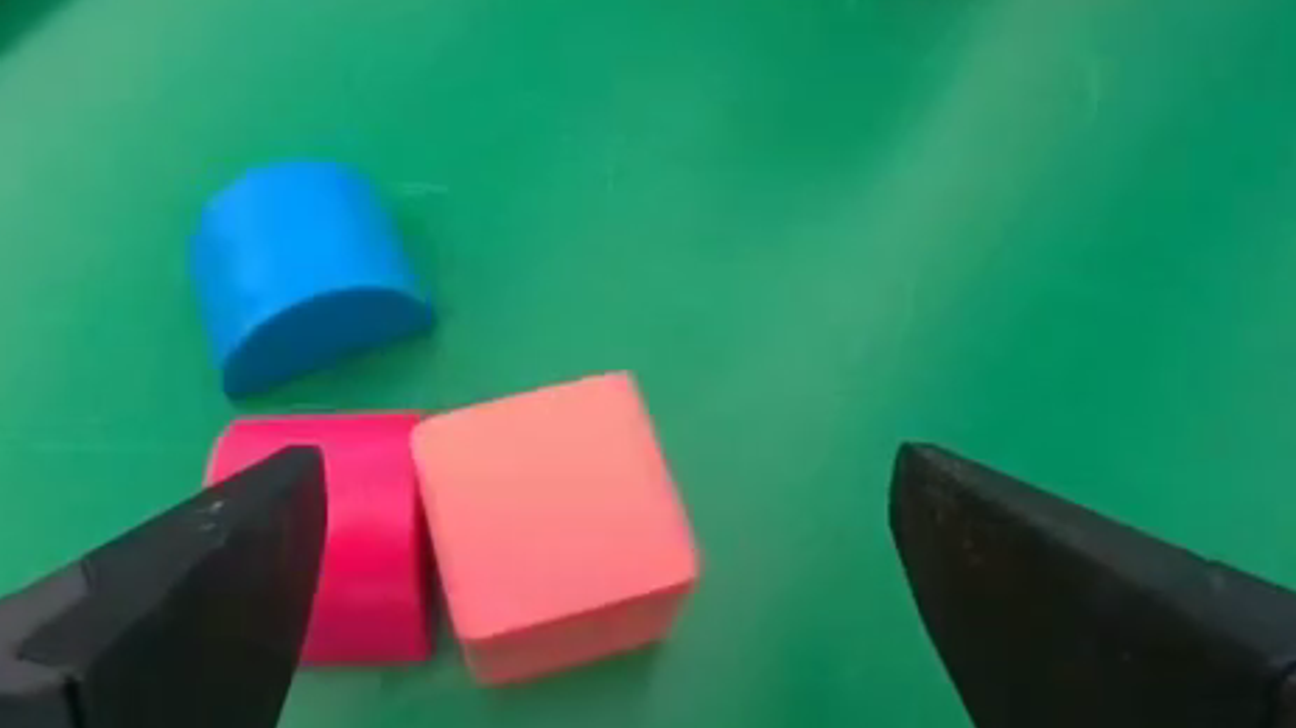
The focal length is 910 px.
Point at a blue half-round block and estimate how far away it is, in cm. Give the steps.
Pixel: (306, 275)
Edge pixels: (196, 302), (395, 228)
Apparent size = sqrt((395 - 196)**2 + (302 - 228)**2) = 212 px
Actual size ~ 3.5 cm
Distance = focal length * actual size / apparent size = 910 * 3.5 / 212 = 15.0 cm
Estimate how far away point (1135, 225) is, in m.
0.165
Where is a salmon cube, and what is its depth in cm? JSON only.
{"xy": [550, 519], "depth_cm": 10.7}
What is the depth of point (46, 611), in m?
0.066
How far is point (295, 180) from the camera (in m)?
0.151
